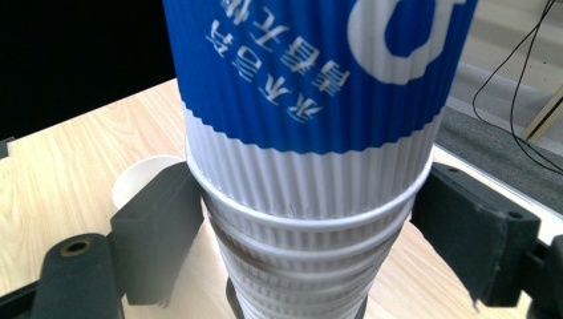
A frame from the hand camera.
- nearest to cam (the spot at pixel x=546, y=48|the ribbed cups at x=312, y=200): the ribbed cups at x=312, y=200
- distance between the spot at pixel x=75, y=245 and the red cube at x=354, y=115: no red cube in view
